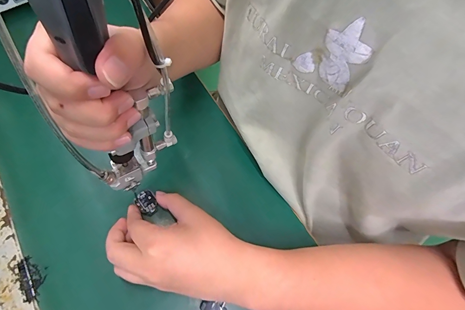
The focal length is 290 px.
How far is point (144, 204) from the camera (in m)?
0.35
